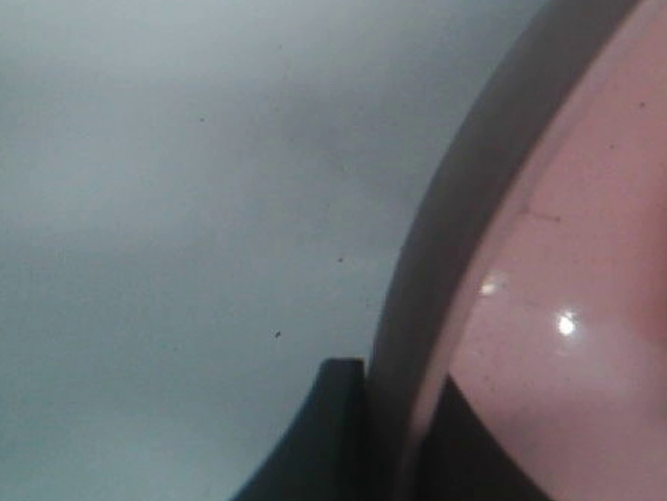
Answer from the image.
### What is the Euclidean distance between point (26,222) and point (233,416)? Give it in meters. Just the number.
0.092

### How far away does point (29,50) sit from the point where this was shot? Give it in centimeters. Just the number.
18.6

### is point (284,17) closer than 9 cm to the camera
No.

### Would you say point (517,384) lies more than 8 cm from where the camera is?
Yes.

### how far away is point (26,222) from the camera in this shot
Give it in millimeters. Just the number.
200

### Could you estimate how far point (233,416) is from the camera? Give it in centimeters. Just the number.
25.0

